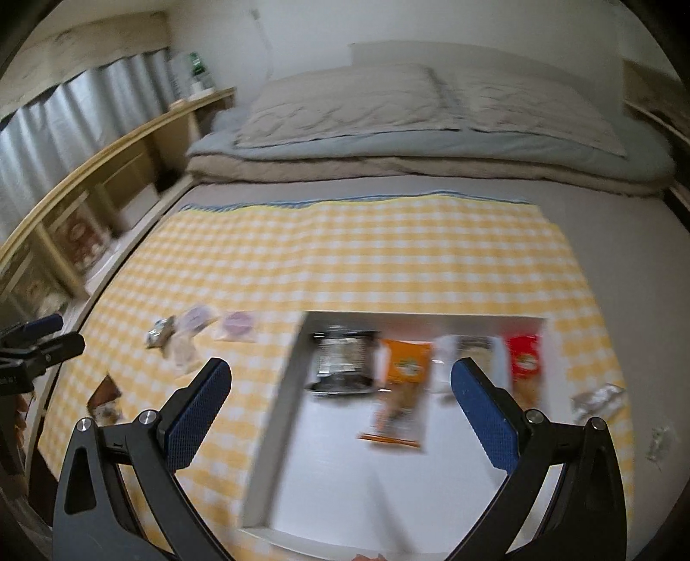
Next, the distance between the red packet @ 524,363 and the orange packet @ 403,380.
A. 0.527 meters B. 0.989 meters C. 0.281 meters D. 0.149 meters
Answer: D.
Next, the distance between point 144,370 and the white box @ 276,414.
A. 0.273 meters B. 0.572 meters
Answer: A.
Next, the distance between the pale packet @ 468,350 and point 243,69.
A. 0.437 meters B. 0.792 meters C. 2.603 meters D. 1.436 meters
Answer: D.
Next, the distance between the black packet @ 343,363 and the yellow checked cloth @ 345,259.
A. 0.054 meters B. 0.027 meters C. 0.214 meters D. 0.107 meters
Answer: C.
